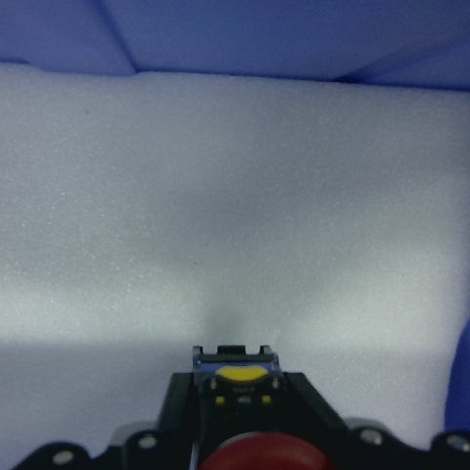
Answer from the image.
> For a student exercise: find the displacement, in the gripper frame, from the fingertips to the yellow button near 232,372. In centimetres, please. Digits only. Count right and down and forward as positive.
-0.3, -1.6, -1.5
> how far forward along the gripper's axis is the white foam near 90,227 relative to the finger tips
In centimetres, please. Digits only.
2.8
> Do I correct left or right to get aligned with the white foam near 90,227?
left
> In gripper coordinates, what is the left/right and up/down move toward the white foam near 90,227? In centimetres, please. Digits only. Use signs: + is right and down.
-5.7, -5.8
